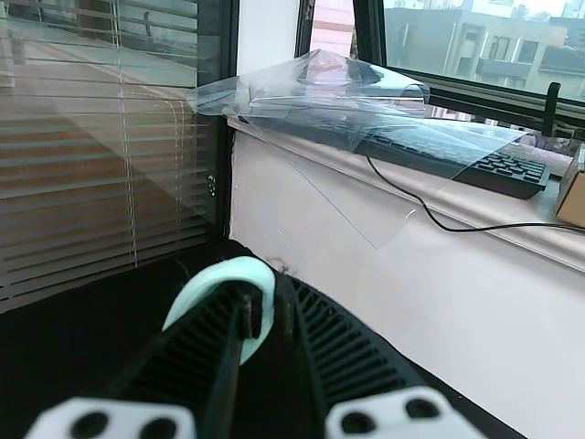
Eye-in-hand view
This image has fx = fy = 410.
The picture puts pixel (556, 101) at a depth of 63.6 cm.
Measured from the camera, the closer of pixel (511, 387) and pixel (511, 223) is pixel (511, 223).
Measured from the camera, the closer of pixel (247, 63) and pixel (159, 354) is pixel (159, 354).
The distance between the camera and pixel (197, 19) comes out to 65.5 cm.
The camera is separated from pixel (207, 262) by 76.2 cm.
